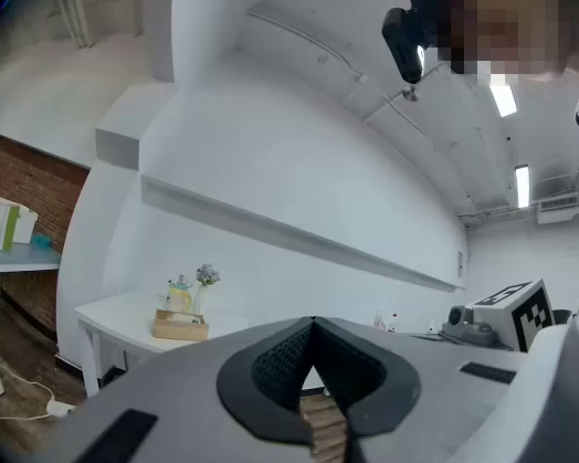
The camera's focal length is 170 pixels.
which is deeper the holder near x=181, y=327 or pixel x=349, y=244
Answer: pixel x=349, y=244
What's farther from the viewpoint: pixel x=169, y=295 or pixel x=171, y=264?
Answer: pixel x=171, y=264
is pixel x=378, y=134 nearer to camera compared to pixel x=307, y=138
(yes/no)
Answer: no
